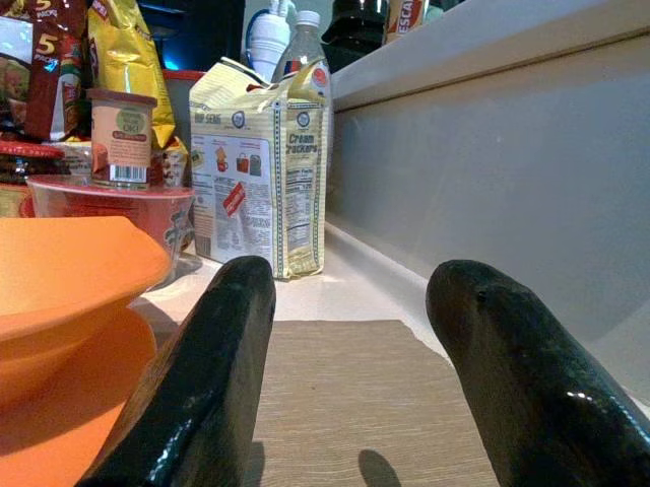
Tell me the distance between the camera and point (47, 26). Use inches.
15.4 inches
Tell me the distance between the camera and point (96, 212). Use inches.
11.8 inches
Tell me the distance between the camera and point (569, 341). Use inches.
2.5 inches
Tell me the distance between the camera and point (297, 293). Use inches.
14.8 inches
Tell me the distance between the camera and point (88, 413). Use inches.
6.4 inches
Tell me the distance between the camera and point (576, 53). Use inches.
8.4 inches
